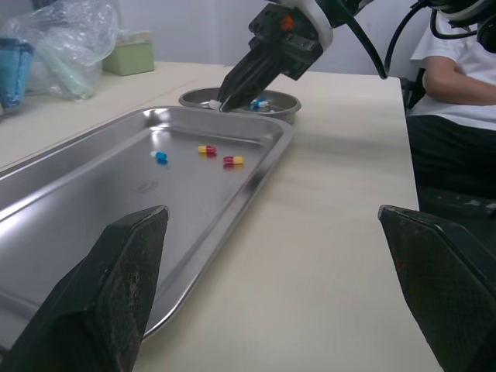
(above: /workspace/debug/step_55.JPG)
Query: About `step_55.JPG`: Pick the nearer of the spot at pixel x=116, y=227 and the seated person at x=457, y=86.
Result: the spot at pixel x=116, y=227
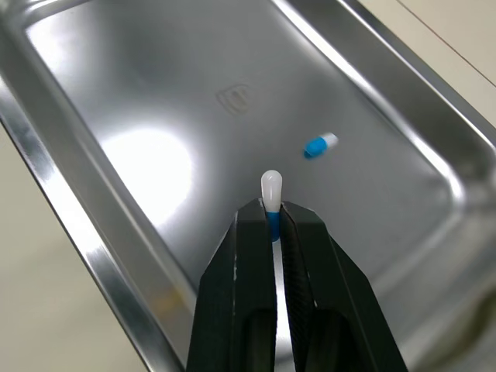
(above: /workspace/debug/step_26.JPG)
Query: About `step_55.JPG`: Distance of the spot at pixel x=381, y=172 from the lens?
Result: approximately 293 millimetres
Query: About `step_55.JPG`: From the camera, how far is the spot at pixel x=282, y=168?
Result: approximately 295 millimetres
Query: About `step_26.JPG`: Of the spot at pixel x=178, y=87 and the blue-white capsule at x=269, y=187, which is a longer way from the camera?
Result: the spot at pixel x=178, y=87
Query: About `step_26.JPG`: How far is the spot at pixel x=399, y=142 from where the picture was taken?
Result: approximately 196 millimetres
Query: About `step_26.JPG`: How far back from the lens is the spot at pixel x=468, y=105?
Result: approximately 179 millimetres
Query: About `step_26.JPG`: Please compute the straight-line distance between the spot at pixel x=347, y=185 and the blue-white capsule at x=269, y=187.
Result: approximately 95 millimetres
